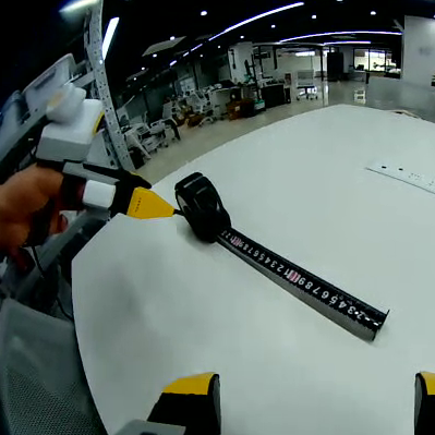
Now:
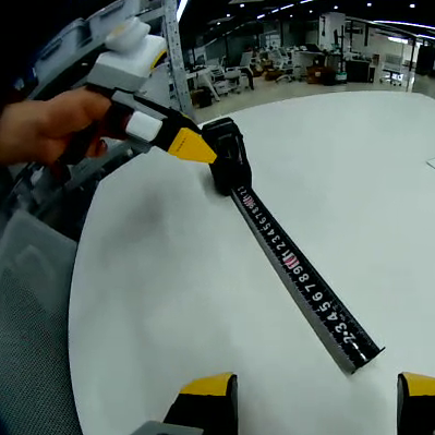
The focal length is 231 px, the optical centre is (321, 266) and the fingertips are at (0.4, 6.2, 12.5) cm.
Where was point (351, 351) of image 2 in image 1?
[367, 323]
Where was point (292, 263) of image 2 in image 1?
[295, 277]
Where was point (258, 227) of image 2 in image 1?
[255, 259]
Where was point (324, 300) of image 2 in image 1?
[331, 295]
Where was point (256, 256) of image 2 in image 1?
[262, 283]
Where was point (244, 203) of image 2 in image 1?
[233, 244]
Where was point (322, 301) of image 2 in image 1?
[330, 297]
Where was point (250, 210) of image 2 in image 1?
[241, 248]
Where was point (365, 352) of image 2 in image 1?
[376, 320]
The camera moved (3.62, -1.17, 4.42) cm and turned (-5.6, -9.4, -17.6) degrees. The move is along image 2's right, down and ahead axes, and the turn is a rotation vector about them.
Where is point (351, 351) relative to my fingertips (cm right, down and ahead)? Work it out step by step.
In image 1: (367, 323)
Lens distortion: small
Corrected for the turn = (367, 323) rotated by (5.6, 9.4, 17.6) degrees = (389, 319)
Disparity in x = 389 - 351 = 38 px
Pixels from centre = 389 - 321 = 68 px
Depth = (focal length * move right - pixels from centre * move ahead) / disparity = (231 * 3.62 - 68 * 4.42) / 38 = (836.22 - 300.56) / 38 = 535.66 / 38 = 14.1 cm
Right of the camera ≈ 1.9 cm
Down from the camera ≈ 5.4 cm
From the fingertips = (right, down, depth) - fingertips = (1.9, 5.4, 14.1) - (0.4, 6.2, 12.5) = (1.5, -0.8, 1.6) cm
Is that point where the fingertips would close? no
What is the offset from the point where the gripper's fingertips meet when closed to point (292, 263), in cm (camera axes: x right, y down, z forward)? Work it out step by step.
In image 1: (295, 277)
Lens distortion: small
Corrected for the turn = (295, 277) rotated by (5.6, 9.4, 17.6) degrees = (334, 252)
Disparity in x = 334 - 292 = 42 px
Pixels from centre = 334 - 321 = 13 px
Depth = (focal length * move right - pixels from centre * move ahead) / disparity = (231 * 3.62 - 13 * 4.42) / 42 = (836.22 - 57.46) / 42 = 778.76 / 42 = 18.5 cm
Right of the camera = (x - centre x) * depth / focal length = (292 - 321) * 18.5 / 231 = -2.3 cm
Down from the camera = (y - centre y) * depth / focal length = (263 - 266) * 18.5 / 231 = -0.2 cm
From the fingertips = (right, down, depth) - fingertips = (-2.3, -0.2, 18.5) - (0.4, 6.2, 12.5) = (-2.7, -6.4, 6.0) cm
Is that point where the fingertips would close? no
